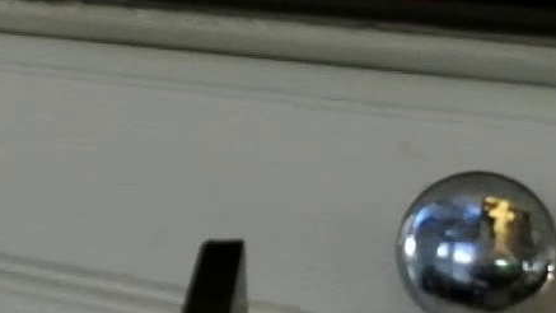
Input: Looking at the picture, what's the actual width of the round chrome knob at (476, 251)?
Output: 3.2 cm
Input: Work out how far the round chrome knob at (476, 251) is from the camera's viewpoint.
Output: The depth is 18.4 cm.
